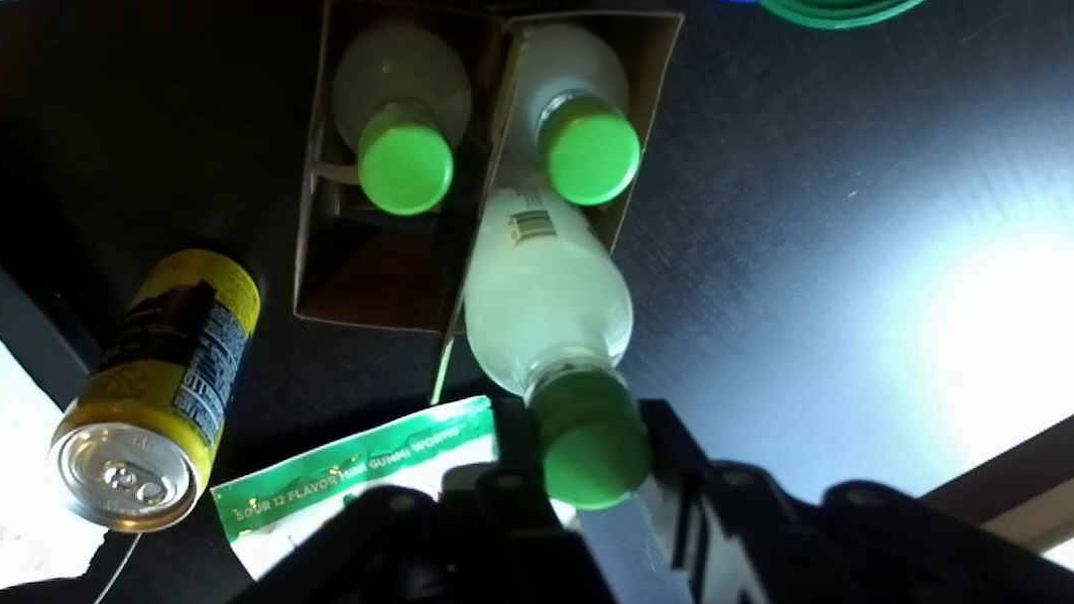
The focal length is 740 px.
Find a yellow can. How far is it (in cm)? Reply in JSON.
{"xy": [139, 432], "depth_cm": 26.6}
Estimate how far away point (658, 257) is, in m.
0.402
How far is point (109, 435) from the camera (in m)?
0.267
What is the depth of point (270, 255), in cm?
38.7
